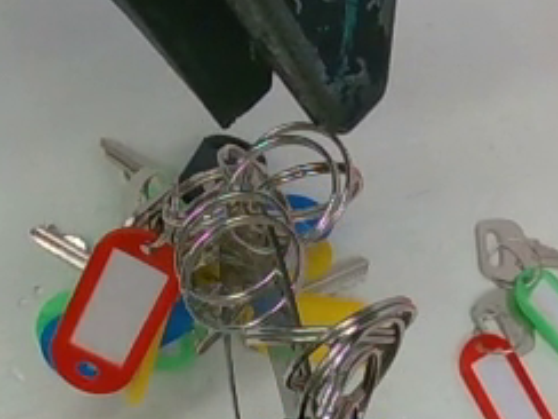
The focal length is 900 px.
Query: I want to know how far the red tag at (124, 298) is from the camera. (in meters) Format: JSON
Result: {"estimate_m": 0.210}
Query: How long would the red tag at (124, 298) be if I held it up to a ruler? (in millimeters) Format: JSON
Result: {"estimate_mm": 43}
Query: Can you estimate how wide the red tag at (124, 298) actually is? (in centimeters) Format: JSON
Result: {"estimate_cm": 2.1}
